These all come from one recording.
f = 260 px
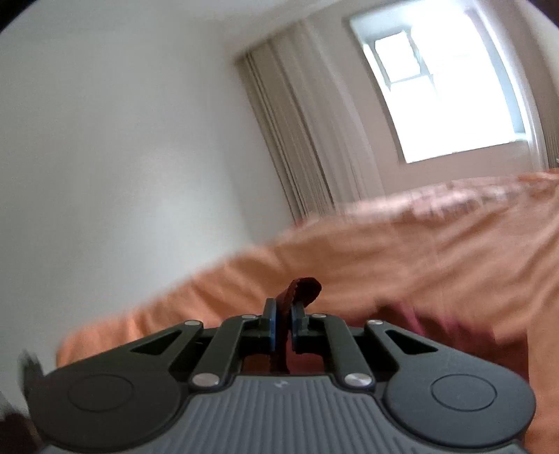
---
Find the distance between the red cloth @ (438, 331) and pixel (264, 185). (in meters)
~2.57 m
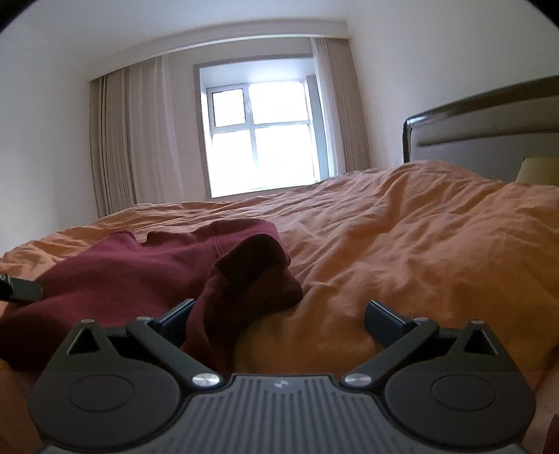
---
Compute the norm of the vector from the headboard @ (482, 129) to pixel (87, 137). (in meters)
~3.57 m
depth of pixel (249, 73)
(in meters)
~2.83 m
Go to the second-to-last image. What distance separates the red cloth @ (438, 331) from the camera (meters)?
~0.25 m
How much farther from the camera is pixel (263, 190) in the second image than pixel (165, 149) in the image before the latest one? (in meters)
1.02 m
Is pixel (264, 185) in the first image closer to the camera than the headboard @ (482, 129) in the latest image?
no
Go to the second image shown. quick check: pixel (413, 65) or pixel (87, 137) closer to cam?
pixel (413, 65)
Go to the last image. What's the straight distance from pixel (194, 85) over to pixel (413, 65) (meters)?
~2.28 m
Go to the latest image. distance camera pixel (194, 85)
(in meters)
~2.47 m
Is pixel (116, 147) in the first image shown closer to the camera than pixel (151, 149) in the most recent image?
yes
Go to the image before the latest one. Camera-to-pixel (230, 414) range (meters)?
~0.05 m
